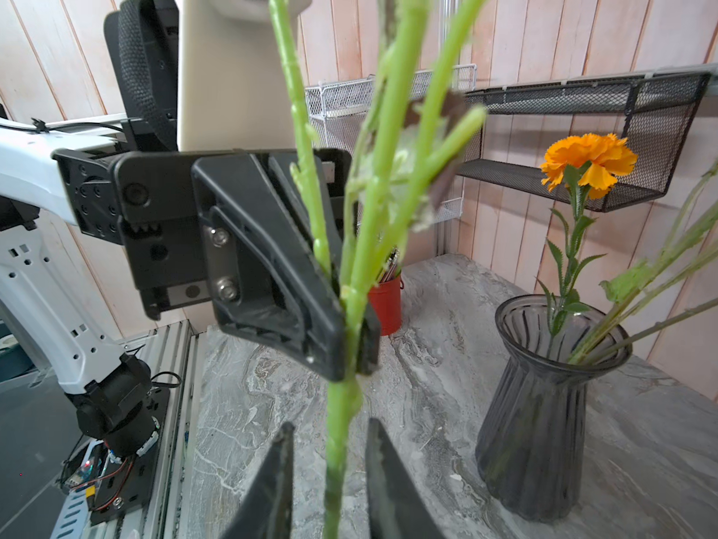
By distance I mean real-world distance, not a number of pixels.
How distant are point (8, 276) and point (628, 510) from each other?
0.707 m

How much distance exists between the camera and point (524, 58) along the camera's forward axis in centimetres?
58.5

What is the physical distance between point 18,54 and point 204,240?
680 millimetres

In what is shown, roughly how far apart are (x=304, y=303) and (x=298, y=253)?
14 mm

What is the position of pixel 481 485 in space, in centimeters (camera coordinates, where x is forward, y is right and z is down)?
(38.0, 14.5, 24.2)

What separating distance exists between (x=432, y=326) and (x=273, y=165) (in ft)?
1.876

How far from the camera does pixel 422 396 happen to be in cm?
49.5

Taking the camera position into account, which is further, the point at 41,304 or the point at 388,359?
the point at 388,359

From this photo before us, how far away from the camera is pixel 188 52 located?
0.363 ft

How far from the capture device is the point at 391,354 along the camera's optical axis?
0.579 metres

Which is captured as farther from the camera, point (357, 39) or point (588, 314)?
point (357, 39)

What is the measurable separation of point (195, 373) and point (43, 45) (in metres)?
0.593

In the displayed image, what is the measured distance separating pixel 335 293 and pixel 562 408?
11.14 inches

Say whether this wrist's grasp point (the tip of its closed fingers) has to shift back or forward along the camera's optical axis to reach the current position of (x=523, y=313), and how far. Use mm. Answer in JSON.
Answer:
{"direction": "forward", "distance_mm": 221}

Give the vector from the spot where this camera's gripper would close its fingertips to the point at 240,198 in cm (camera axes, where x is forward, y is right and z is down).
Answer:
(0.2, -3.2, -7.2)

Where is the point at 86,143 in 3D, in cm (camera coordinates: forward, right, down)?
(19.1, -18.9, -8.1)

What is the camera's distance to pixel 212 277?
0.382ft

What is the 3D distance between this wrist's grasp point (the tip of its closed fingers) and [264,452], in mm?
416

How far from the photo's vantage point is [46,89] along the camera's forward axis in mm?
470

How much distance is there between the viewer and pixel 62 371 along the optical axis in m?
0.344

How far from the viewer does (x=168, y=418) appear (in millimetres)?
488

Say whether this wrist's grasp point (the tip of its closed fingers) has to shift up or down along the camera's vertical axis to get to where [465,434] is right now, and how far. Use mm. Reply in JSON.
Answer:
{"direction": "down", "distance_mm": 165}

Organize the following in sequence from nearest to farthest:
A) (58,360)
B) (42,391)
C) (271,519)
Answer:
(271,519)
(58,360)
(42,391)

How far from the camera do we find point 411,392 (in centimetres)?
50.3

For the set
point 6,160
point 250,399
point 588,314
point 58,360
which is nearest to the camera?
point 6,160

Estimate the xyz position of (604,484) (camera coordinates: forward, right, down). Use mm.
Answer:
(377, 282, 232)

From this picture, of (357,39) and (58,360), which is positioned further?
(357,39)
